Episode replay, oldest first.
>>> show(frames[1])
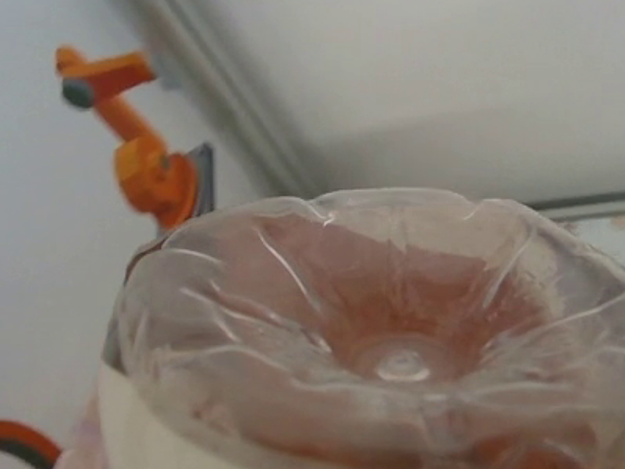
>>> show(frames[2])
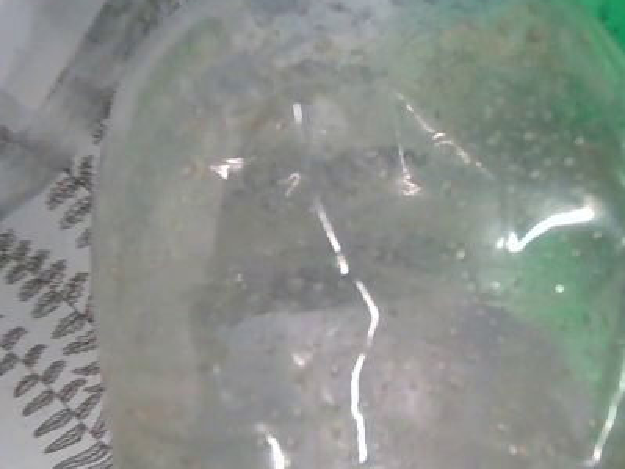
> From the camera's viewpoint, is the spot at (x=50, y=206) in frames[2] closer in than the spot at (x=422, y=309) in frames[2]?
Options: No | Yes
No
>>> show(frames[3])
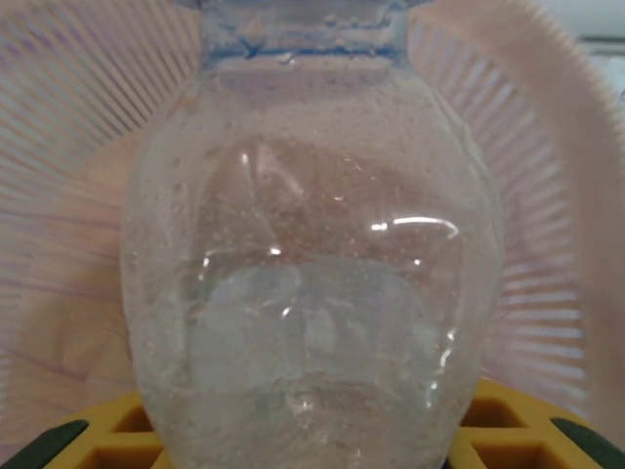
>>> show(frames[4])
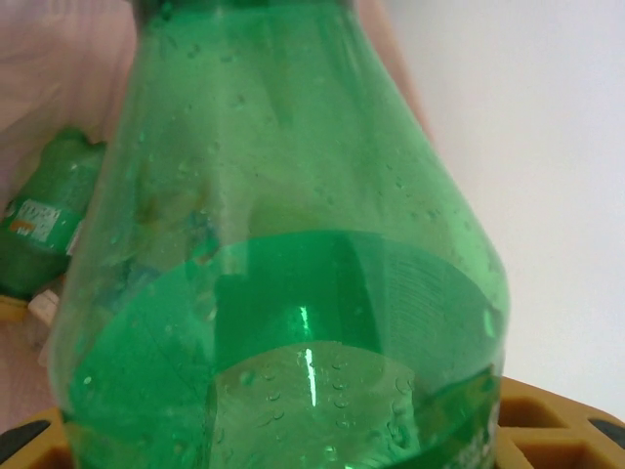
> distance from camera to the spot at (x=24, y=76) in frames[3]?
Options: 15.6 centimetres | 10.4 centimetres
15.6 centimetres
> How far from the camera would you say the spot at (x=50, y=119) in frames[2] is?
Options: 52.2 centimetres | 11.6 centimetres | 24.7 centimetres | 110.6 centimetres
11.6 centimetres
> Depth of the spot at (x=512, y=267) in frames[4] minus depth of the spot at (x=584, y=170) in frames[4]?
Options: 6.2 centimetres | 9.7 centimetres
9.7 centimetres
